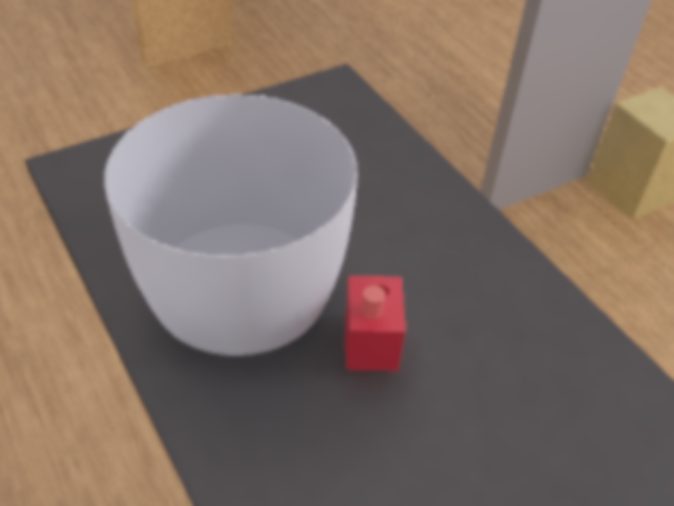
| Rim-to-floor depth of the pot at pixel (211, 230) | 16.8 centimetres |
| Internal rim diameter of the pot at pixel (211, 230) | 24.3 centimetres |
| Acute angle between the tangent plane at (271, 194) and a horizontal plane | 79° |
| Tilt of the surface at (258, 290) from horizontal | 87° |
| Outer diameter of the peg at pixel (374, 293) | 2.1 centimetres |
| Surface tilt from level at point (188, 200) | 79° |
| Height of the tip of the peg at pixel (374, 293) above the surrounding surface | 2.6 centimetres |
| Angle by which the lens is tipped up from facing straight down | 45° |
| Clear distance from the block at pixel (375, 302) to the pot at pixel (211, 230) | 1.2 centimetres |
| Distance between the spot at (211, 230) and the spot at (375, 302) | 27.7 centimetres |
